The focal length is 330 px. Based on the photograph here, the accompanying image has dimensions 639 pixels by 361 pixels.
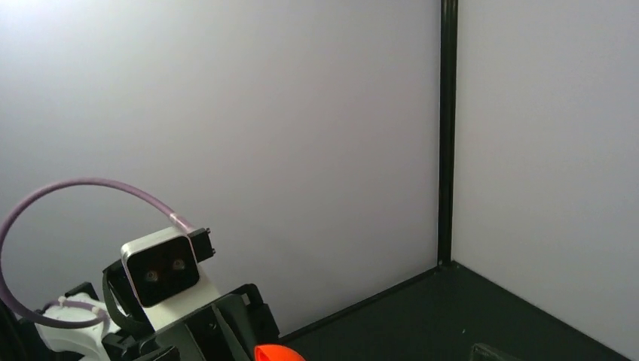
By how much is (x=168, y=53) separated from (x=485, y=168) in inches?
30.58

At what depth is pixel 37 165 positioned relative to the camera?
0.540 m

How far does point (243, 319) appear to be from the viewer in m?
0.223

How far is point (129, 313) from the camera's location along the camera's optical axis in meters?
0.261

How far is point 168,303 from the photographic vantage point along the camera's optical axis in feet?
0.758

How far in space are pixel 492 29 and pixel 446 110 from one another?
218 millimetres

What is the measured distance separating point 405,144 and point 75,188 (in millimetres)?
742

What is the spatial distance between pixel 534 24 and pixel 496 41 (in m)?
0.087

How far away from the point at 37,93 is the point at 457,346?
91.8cm

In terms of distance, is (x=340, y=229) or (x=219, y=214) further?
(x=340, y=229)

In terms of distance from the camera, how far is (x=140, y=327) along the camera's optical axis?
263 millimetres

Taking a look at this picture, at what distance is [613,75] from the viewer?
56.3cm

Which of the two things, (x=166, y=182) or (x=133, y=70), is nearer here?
(x=133, y=70)

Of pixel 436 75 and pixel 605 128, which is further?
pixel 436 75

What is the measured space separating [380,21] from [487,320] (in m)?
0.741

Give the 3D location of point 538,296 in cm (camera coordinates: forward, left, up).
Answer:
(79.3, -54.7, -28.3)

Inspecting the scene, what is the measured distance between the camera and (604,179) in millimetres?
610

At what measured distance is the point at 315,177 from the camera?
0.779 meters

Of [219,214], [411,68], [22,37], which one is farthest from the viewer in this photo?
[411,68]

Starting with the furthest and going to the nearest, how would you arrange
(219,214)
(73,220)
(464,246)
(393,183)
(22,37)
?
1. (464,246)
2. (393,183)
3. (219,214)
4. (73,220)
5. (22,37)

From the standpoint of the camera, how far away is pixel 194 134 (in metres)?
0.636

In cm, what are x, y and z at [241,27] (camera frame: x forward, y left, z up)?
(62.5, 14.3, 29.7)

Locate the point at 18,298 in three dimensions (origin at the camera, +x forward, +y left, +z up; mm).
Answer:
(574, 528, -207)
